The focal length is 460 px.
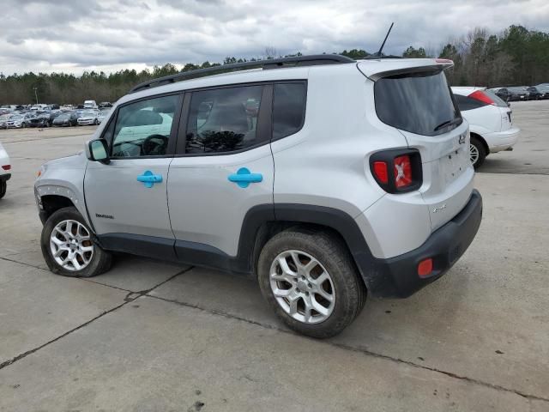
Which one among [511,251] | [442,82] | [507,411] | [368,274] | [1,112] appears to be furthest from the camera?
[1,112]

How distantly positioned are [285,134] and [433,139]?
938 mm

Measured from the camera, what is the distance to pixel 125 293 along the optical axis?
409cm

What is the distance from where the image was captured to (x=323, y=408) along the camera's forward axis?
8.14 feet

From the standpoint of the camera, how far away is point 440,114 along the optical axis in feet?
10.5

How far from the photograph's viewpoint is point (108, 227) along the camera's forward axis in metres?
4.16

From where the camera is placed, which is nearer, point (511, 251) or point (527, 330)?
point (527, 330)

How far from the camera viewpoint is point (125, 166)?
3.89 meters

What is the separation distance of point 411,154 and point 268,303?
1430 millimetres

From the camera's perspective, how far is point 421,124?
291 cm

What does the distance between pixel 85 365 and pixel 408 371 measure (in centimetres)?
204

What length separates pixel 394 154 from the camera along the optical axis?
2672 millimetres

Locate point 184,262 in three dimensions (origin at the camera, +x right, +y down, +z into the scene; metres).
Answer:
(-0.73, 0.45, 3.75)

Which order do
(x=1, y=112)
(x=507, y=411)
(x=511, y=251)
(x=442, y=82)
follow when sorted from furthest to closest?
(x=1, y=112)
(x=511, y=251)
(x=442, y=82)
(x=507, y=411)

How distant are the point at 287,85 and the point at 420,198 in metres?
1.15

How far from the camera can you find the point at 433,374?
8.89 feet

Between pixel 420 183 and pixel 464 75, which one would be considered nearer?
pixel 420 183

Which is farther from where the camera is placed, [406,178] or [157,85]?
[157,85]

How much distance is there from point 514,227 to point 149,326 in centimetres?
411

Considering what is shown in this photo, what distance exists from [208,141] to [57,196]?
2.09m

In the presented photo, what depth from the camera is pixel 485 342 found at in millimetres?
2992

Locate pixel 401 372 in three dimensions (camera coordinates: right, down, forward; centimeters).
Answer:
(76, 99, 275)

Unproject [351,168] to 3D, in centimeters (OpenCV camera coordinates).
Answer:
(45, -22, 273)
